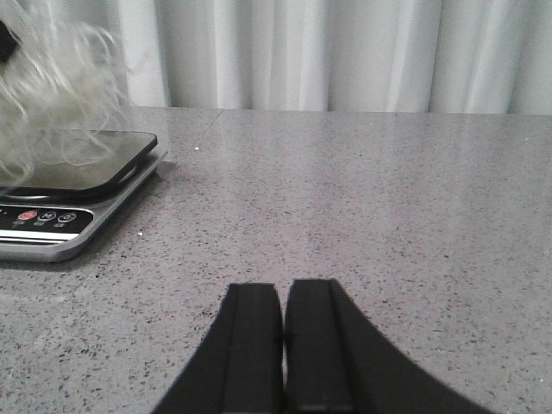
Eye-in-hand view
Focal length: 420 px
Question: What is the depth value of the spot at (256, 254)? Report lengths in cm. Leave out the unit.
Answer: 31.2

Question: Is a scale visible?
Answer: Yes.

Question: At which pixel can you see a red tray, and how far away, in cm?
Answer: Not in this picture.

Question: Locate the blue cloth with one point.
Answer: Not visible.

